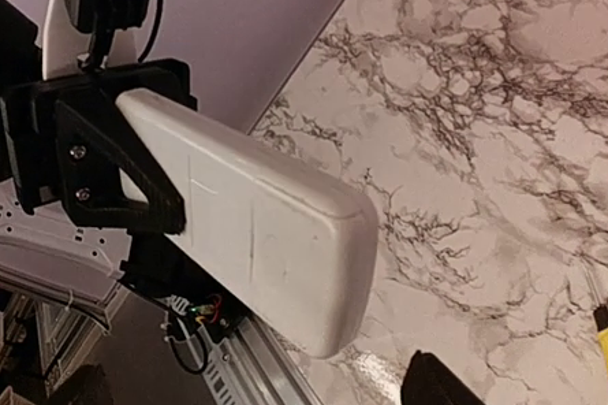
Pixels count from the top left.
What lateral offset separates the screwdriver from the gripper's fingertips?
27.4cm to the right

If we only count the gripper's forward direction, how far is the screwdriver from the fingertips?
11.7cm

